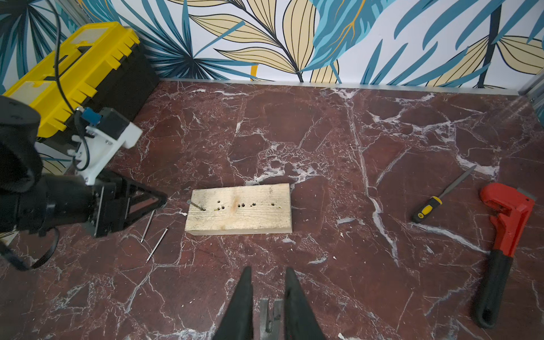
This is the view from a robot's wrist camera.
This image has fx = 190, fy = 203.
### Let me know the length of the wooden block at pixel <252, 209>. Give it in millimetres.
Roughly 200 millimetres.

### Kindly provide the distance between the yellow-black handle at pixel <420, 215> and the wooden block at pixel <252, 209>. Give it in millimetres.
Roughly 297 millimetres.

